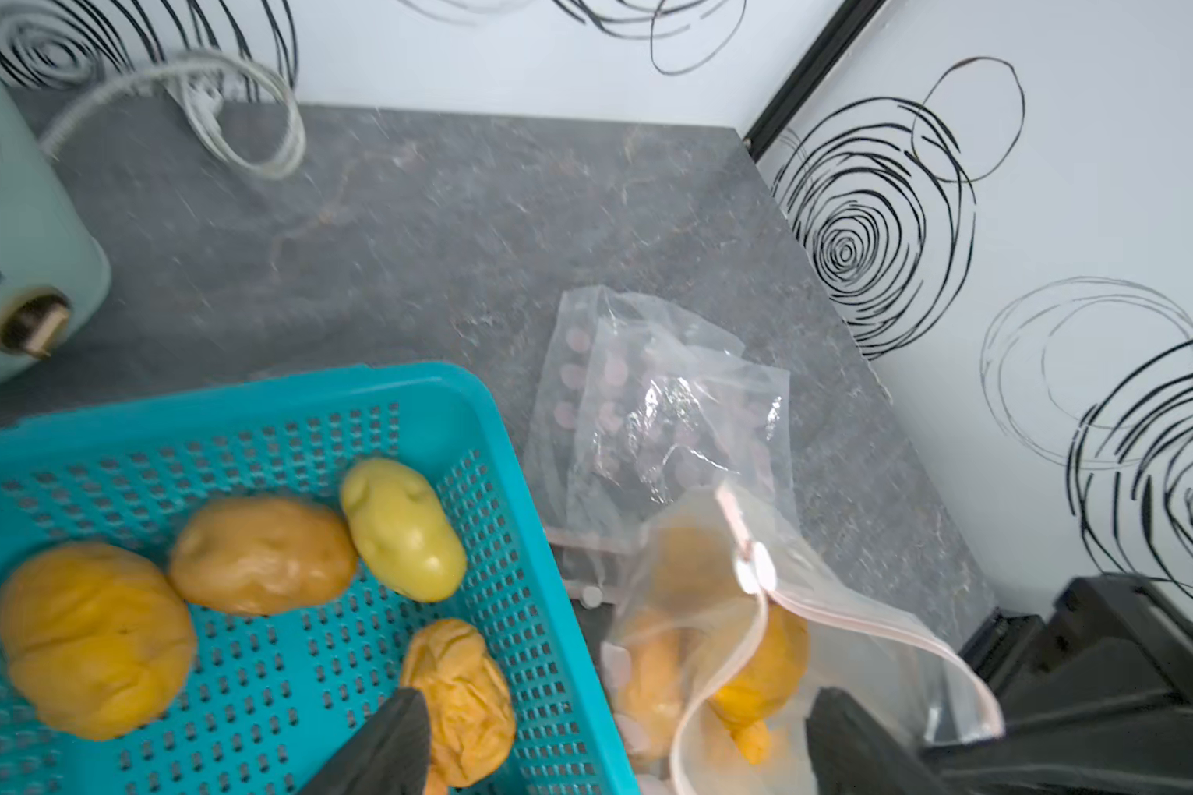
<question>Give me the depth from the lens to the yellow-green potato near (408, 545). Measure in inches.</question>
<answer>It's roughly 12.1 inches from the lens.</answer>
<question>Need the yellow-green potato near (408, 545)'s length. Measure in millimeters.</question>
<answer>Approximately 92 millimeters.</answer>
